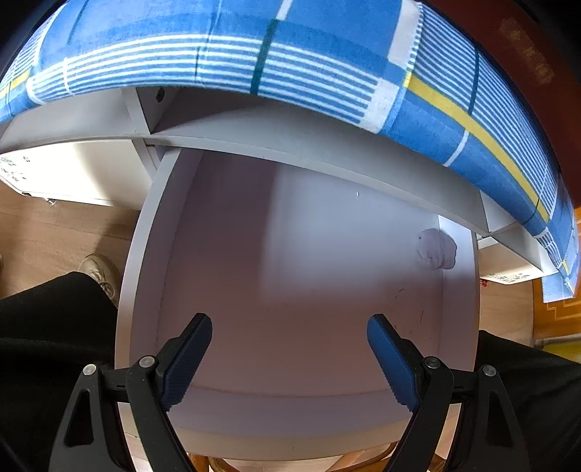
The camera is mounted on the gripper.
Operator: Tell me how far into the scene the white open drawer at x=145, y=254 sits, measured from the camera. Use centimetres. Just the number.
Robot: 16.8
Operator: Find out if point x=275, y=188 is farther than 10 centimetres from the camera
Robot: Yes.
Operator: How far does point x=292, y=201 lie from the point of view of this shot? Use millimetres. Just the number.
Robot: 287
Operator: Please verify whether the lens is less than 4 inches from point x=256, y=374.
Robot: No.
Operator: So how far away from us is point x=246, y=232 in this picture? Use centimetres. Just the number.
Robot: 26.4
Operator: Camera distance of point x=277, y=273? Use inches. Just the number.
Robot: 10.3
